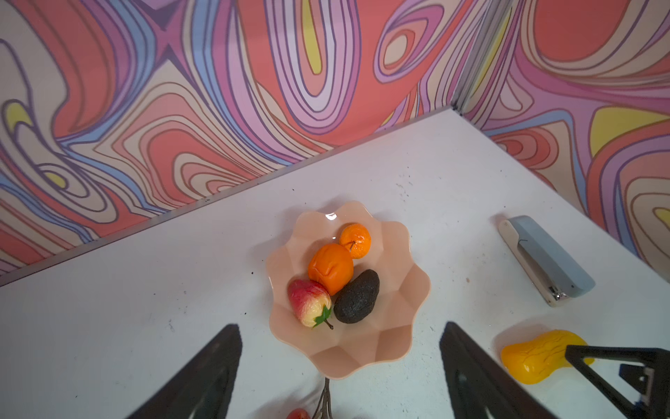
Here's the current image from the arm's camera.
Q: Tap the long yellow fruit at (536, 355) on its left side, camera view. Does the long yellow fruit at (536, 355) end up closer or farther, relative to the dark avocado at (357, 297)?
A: Farther
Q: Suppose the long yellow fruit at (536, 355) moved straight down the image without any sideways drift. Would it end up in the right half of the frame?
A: Yes
